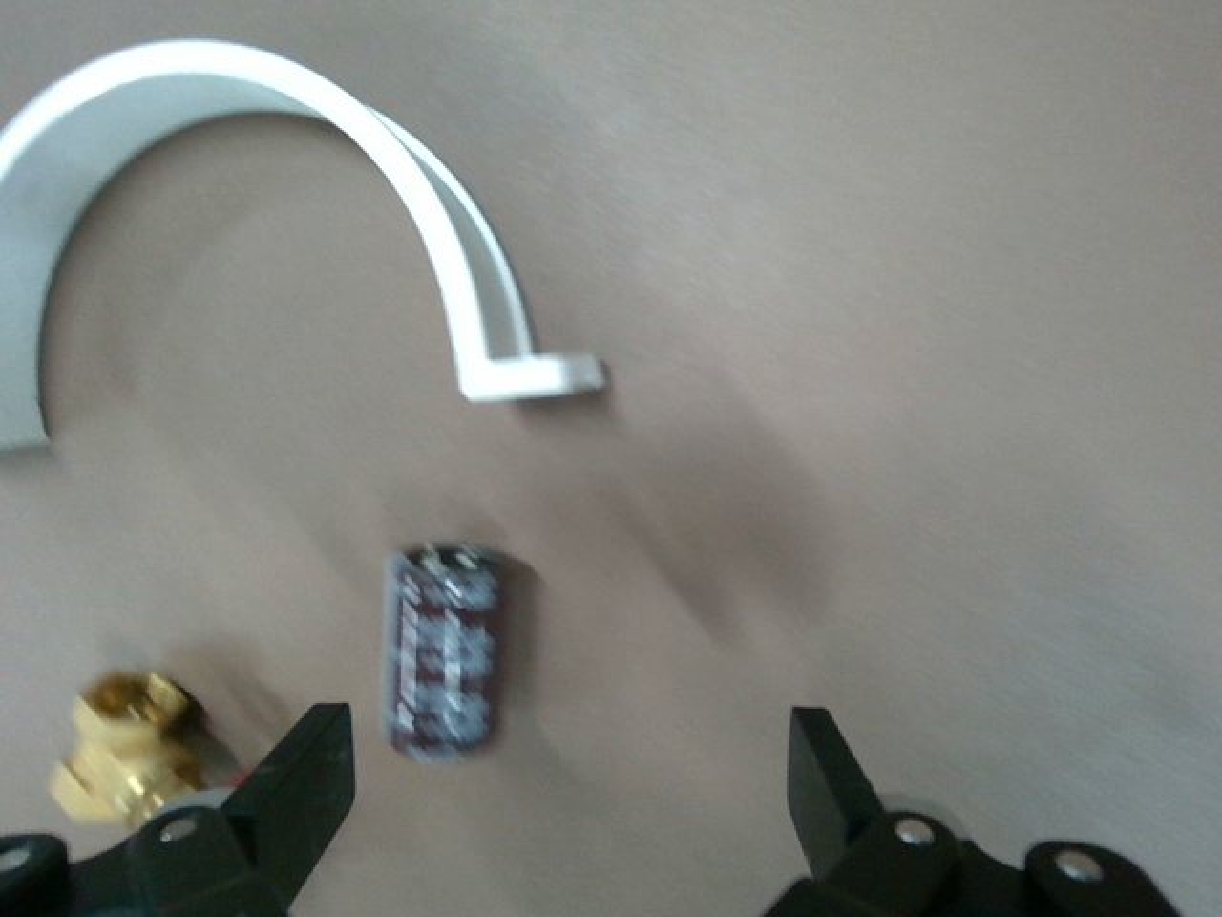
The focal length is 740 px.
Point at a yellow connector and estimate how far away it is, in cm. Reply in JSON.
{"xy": [125, 738], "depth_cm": 20.4}
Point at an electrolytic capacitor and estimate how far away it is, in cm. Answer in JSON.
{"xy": [449, 648], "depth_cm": 17.2}
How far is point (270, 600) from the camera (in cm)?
21.1
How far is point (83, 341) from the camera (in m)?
0.21
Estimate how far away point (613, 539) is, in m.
0.19
